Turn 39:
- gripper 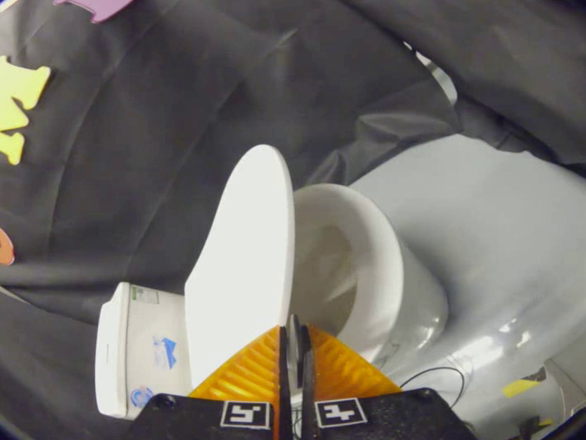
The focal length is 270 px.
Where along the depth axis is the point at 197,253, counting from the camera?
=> 115.2 cm
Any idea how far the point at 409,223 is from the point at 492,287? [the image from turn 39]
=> 33.0 cm
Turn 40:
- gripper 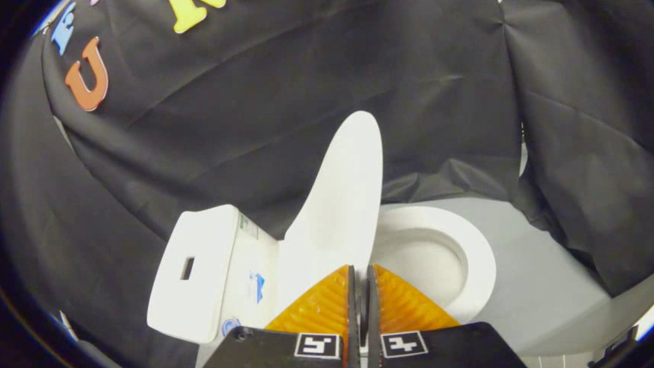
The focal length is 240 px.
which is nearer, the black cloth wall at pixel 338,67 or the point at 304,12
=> the point at 304,12
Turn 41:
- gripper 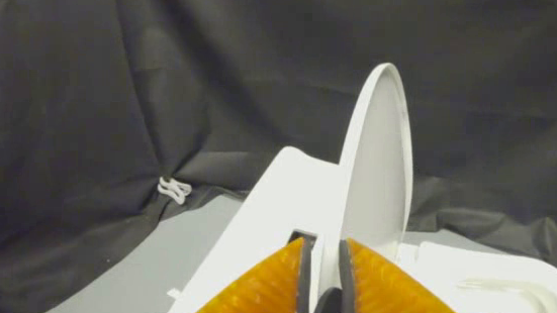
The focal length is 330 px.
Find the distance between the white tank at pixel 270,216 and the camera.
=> 41.5 cm
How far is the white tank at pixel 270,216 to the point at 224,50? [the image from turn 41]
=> 75.3 cm
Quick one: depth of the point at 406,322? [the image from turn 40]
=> 8.1 cm
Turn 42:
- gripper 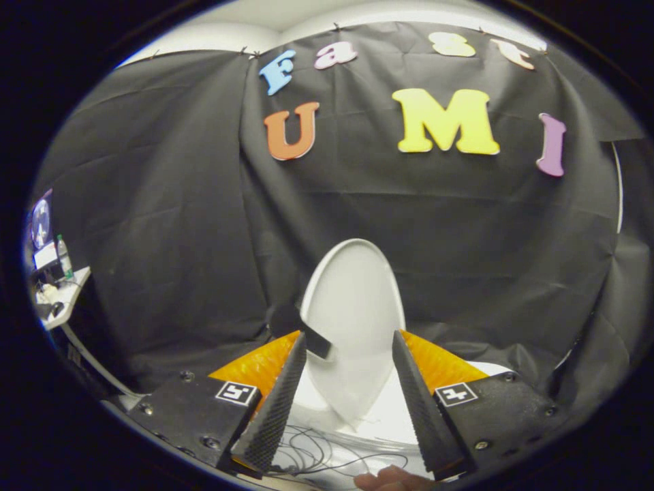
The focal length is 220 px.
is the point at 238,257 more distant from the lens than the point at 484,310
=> yes
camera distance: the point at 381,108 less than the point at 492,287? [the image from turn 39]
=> no
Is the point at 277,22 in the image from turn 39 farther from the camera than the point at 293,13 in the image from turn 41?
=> no
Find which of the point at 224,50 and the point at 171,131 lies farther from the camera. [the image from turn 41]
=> the point at 171,131
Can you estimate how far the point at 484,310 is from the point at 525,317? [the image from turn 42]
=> 23.8 cm
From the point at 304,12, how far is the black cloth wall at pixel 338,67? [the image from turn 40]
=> 26.0 cm
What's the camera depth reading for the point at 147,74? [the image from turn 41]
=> 106.6 cm
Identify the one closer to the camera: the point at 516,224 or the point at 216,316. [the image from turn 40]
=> the point at 216,316
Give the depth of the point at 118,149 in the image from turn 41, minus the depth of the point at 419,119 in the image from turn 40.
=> 16.3 cm
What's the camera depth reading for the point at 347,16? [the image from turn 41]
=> 75.2 cm
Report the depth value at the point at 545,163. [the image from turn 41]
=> 78.8 cm
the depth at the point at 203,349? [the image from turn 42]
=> 94.1 cm
